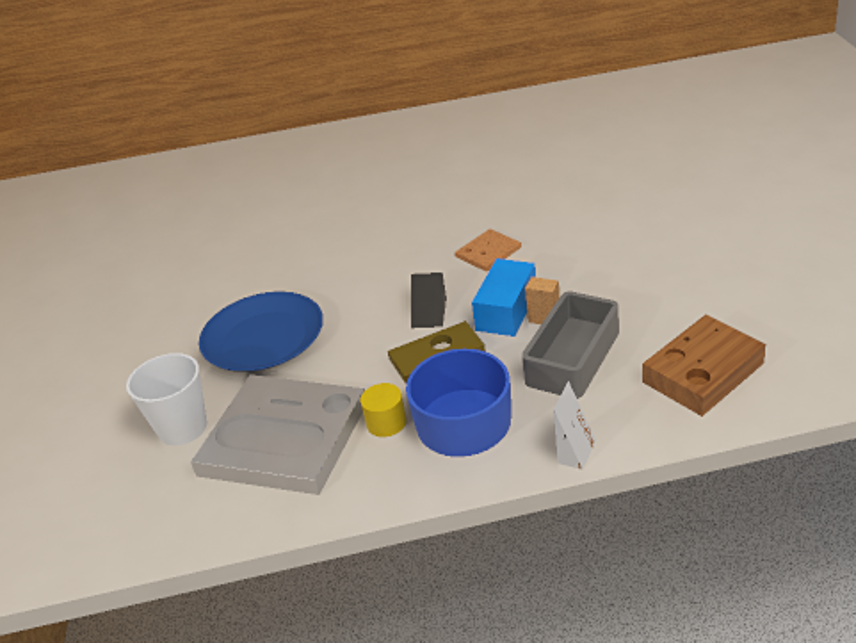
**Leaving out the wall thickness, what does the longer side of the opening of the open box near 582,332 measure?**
120mm

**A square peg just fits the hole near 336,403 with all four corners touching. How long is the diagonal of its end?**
32mm

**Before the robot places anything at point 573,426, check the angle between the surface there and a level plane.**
71 degrees

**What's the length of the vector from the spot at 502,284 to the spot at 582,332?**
116mm

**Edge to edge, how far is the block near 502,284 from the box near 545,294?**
8mm

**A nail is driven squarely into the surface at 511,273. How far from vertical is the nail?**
0 degrees

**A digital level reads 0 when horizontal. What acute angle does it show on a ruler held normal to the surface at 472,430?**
3 degrees

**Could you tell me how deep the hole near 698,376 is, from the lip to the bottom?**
13mm

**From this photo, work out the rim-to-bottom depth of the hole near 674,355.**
6mm

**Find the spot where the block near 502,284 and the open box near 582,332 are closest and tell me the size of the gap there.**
45mm

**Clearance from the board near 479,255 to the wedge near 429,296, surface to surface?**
73mm

